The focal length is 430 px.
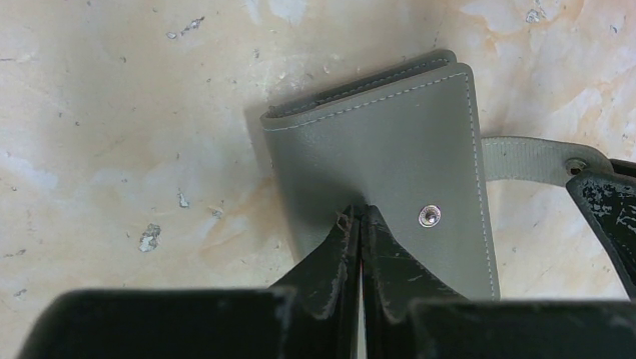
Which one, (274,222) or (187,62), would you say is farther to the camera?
(274,222)

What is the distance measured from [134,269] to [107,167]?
0.033m

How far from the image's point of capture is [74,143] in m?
0.124

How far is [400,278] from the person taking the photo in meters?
0.086

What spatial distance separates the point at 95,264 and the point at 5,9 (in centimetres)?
7.2

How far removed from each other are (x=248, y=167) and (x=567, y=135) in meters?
0.159

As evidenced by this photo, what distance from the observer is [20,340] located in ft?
0.437

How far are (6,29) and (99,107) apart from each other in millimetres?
27

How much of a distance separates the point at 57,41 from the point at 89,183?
0.127 feet

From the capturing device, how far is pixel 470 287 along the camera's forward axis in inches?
6.96

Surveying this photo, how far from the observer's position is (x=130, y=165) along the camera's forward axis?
0.131 metres

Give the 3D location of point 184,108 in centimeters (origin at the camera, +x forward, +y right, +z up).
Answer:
(13.2, -3.9, 2.1)

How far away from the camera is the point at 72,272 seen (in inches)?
5.24

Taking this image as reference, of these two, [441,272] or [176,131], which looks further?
[441,272]

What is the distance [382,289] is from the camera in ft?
0.264

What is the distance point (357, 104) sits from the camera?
0.137 metres

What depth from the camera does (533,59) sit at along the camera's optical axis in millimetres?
181

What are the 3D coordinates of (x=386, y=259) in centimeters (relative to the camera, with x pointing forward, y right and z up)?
(9.7, 1.5, -1.8)

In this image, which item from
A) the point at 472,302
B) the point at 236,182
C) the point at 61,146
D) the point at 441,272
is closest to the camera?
the point at 472,302

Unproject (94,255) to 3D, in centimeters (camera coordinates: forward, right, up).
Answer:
(13.4, -6.5, -2.2)

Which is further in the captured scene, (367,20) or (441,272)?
(441,272)

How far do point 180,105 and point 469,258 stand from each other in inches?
4.79

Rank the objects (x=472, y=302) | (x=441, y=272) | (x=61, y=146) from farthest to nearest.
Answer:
1. (x=441, y=272)
2. (x=61, y=146)
3. (x=472, y=302)
